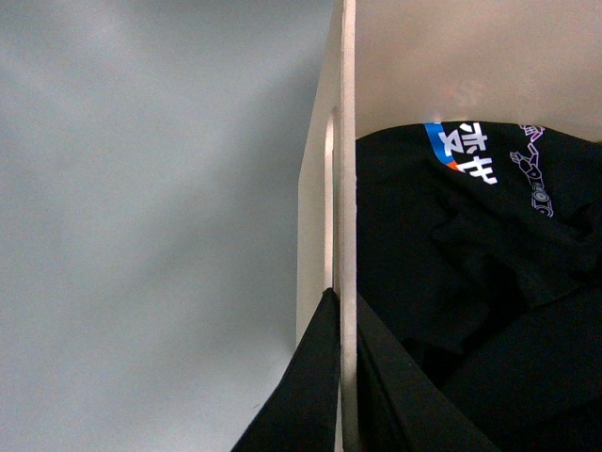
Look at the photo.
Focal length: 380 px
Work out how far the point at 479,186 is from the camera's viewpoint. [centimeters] 27.3 cm.
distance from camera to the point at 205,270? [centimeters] 30.4 cm.
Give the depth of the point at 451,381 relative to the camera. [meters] 0.238 m.
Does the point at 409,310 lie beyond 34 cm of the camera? No.
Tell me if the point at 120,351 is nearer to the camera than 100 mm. No.
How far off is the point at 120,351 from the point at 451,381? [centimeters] 24.1 cm.
